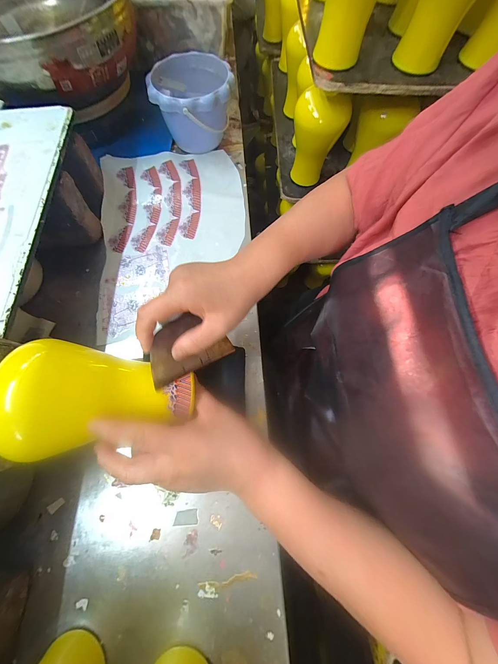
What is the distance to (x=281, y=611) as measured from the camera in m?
0.305

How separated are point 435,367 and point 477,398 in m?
0.029

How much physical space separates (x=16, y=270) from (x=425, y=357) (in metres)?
0.411

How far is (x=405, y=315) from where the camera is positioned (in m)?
0.199

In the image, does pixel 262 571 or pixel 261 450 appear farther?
pixel 262 571

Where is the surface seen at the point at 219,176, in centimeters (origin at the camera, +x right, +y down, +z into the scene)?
(-6.4, -32.4, 50.6)

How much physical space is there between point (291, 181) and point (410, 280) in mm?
542

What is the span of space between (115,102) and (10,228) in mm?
371

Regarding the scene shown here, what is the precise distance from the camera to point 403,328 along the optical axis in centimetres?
20.1

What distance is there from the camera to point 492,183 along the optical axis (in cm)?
16.7

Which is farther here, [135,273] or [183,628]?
[135,273]

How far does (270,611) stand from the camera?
30.5 cm

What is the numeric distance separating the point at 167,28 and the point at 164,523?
95.4 cm

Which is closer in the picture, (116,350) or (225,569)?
(225,569)

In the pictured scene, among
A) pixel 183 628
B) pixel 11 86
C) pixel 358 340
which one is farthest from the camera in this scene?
pixel 11 86

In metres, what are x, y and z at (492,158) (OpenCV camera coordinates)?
(0.155, -0.112, 0.165)

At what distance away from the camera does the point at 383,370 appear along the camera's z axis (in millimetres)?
215

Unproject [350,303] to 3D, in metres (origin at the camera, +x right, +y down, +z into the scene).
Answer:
(0.096, -0.029, 0.251)

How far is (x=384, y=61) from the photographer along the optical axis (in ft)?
1.271

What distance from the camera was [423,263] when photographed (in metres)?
0.186

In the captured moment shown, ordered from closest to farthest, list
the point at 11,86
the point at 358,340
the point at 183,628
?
1. the point at 358,340
2. the point at 183,628
3. the point at 11,86

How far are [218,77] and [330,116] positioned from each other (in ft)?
0.808

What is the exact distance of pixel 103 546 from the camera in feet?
1.030
